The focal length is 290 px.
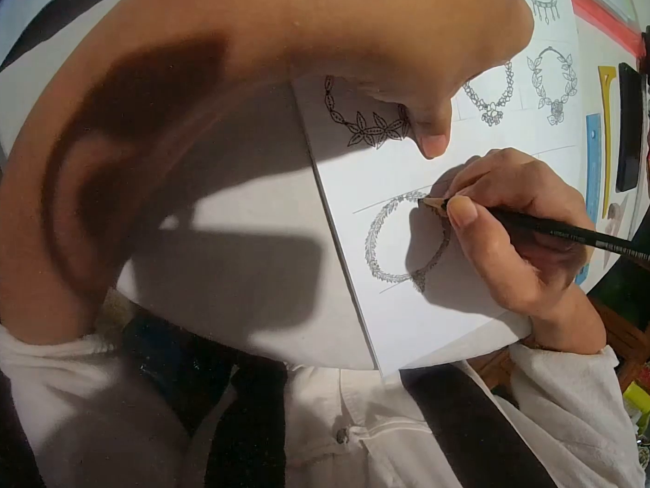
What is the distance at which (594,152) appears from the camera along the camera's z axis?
0.170 metres

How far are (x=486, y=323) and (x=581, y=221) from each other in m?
0.147

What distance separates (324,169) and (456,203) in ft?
0.217

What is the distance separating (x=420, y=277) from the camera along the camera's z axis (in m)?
0.178

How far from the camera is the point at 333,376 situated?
26.4 cm

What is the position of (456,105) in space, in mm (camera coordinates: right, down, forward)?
(73, -80, 136)

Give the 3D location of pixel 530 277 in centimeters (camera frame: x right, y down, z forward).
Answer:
(10.2, 1.8, 11.5)

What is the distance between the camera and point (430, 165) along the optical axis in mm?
149

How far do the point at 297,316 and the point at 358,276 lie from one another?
0.149 feet

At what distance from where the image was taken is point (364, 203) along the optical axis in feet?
0.487

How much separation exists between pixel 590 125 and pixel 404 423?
1.046 ft

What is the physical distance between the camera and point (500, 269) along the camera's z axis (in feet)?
0.380

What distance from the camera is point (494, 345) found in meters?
0.232

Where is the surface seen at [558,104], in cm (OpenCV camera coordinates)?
(17.2, -10.8, 14.1)

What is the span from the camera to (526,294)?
118 mm

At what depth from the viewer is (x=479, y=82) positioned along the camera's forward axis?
13.2 cm
